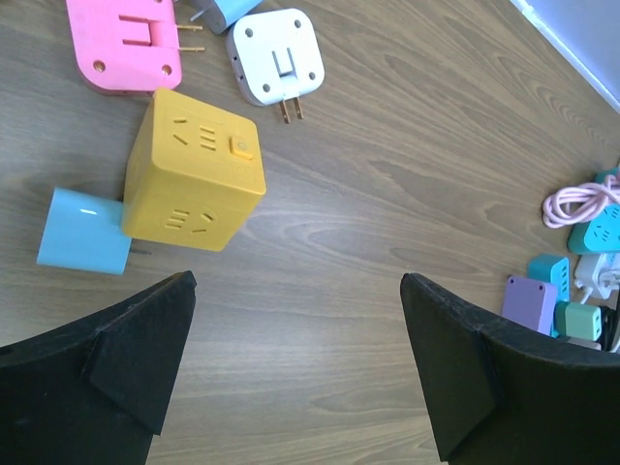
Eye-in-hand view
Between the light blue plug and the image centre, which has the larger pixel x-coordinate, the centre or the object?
The centre.
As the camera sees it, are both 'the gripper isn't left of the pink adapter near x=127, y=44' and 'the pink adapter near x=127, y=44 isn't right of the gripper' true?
Yes.
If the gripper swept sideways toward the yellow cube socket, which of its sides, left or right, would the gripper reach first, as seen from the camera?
Right.
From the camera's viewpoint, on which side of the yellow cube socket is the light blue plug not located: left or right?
Right.
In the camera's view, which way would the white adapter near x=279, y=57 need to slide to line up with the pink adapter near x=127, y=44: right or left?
Left.
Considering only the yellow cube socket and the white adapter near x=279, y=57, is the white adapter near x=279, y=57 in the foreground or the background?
The background.
